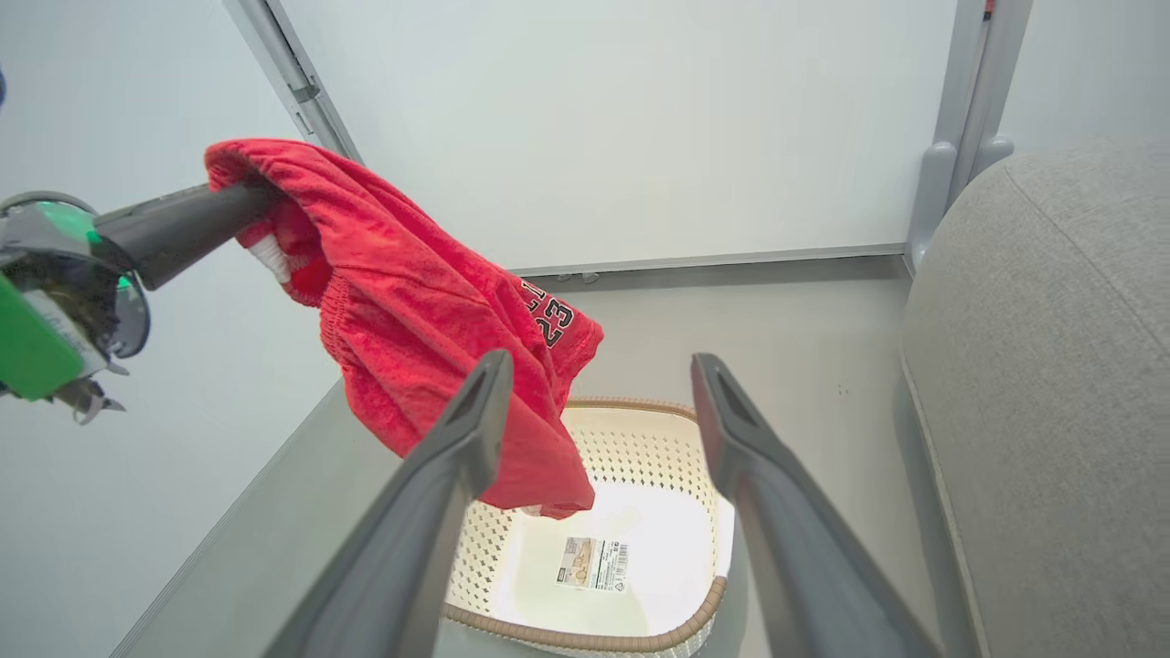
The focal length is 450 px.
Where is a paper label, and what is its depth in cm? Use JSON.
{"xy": [595, 560], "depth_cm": 51.2}
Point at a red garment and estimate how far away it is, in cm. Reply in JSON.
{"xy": [424, 307], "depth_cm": 18.2}
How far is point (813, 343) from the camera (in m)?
0.689
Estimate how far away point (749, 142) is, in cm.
66.2
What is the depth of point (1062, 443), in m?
0.233
